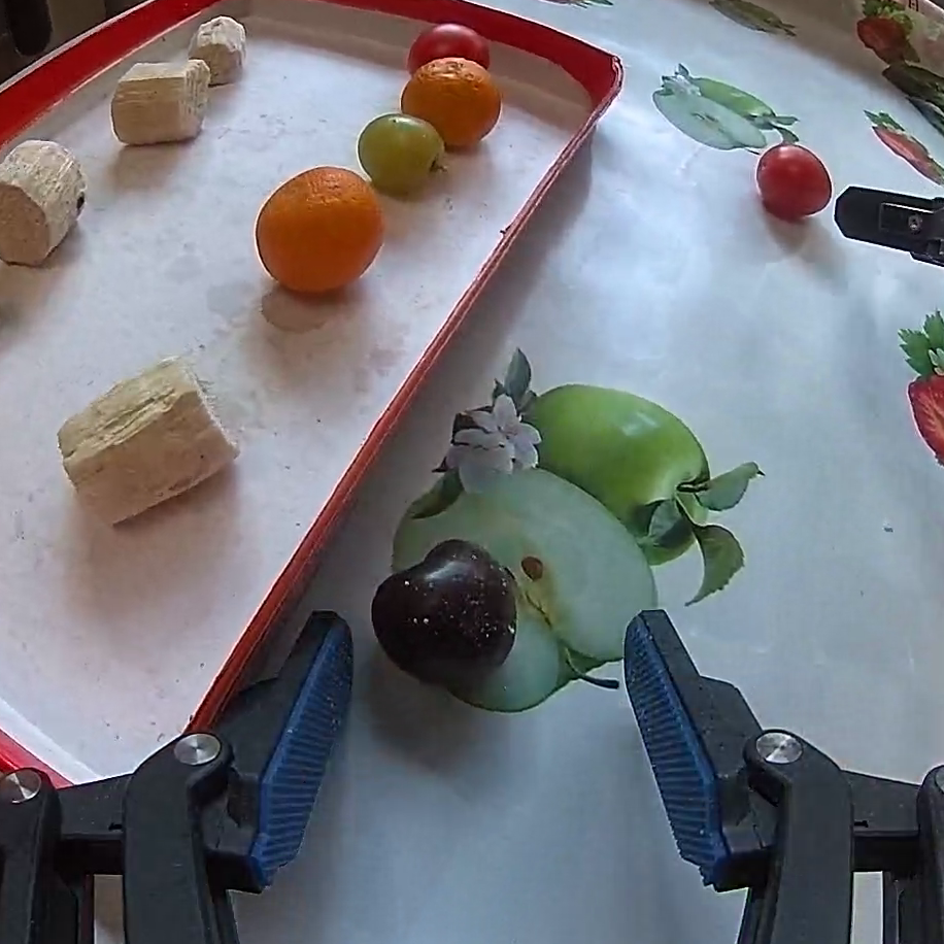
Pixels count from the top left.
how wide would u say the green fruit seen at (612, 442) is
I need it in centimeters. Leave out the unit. 4.3
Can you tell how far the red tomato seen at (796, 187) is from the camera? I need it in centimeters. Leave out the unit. 22.0
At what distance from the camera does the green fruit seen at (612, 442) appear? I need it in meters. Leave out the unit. 0.162
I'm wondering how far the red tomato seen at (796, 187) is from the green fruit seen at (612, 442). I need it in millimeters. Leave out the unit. 154
